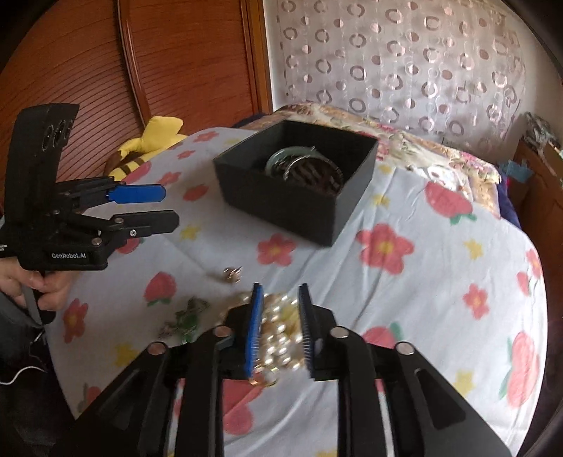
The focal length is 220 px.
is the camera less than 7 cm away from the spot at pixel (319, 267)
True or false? False.
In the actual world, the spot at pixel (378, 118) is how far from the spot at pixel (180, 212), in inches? Just about 78.8 in.
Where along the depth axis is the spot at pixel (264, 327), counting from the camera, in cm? That's 12.6 cm.
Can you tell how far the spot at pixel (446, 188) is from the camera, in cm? That's 22.9 cm.
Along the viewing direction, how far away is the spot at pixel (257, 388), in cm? Approximately 11.4 cm.
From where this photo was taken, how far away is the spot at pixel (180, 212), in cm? It's 23.6 cm away.
